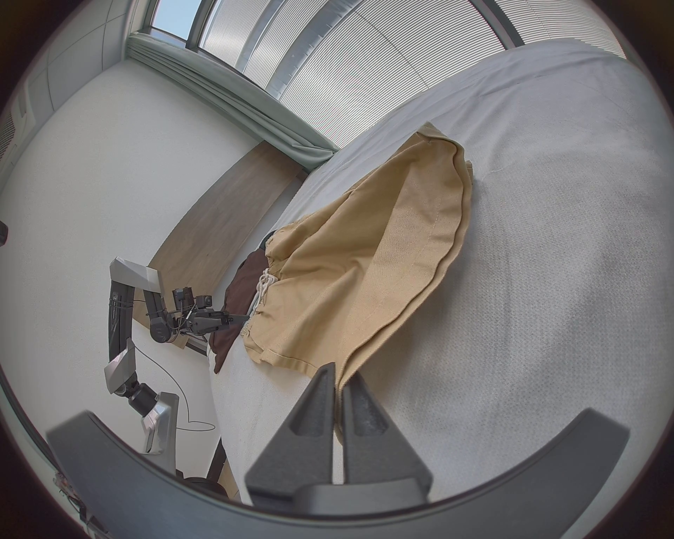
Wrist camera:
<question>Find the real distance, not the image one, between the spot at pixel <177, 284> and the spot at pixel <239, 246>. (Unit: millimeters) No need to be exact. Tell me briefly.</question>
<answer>Somewhere around 410 millimetres.</answer>
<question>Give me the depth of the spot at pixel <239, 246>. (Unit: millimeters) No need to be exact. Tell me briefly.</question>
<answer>It's about 1005 millimetres away.</answer>
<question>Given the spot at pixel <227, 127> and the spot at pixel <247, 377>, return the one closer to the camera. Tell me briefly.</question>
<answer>I'd say the spot at pixel <247, 377>.</answer>
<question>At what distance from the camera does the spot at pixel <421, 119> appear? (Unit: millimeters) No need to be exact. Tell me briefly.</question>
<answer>Roughly 372 millimetres.</answer>
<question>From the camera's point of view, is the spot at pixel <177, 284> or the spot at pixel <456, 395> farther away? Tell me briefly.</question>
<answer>The spot at pixel <177, 284>, by depth.</answer>
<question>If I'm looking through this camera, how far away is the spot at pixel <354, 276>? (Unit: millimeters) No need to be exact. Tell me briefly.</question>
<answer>209 millimetres.</answer>
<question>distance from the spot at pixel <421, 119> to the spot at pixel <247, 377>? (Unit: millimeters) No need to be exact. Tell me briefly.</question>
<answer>Around 720 millimetres, point to point.</answer>
